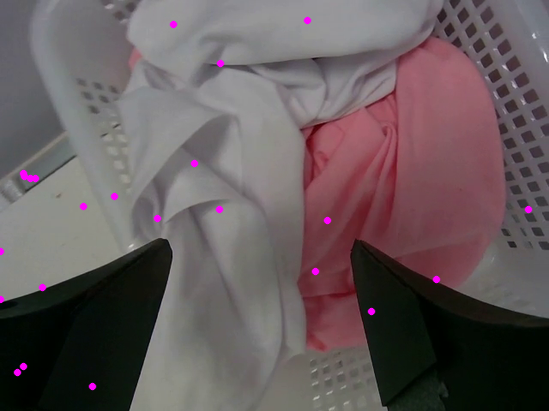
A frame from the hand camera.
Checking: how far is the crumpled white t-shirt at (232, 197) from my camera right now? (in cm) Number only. 21
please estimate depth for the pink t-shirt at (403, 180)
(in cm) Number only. 21
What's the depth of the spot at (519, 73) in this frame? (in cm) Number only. 18
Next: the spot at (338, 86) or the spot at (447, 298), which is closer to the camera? spot at (447, 298)
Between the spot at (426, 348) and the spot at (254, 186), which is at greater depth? spot at (254, 186)
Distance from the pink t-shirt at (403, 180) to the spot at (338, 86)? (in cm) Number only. 7
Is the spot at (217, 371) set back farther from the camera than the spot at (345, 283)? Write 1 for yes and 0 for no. 0
